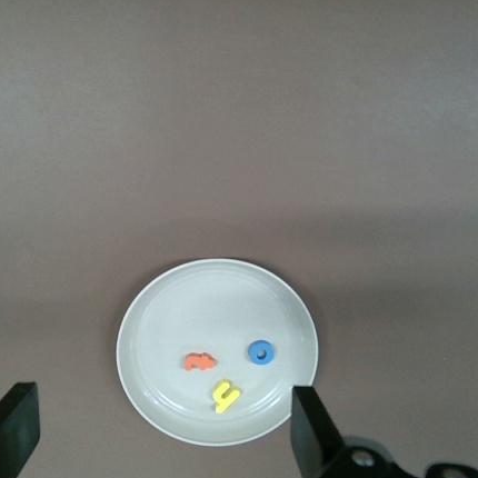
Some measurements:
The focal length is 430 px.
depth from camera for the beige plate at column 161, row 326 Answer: ~0.436 metres
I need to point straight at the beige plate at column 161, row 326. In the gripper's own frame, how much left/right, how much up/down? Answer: left 0.023 metres, down 0.060 metres
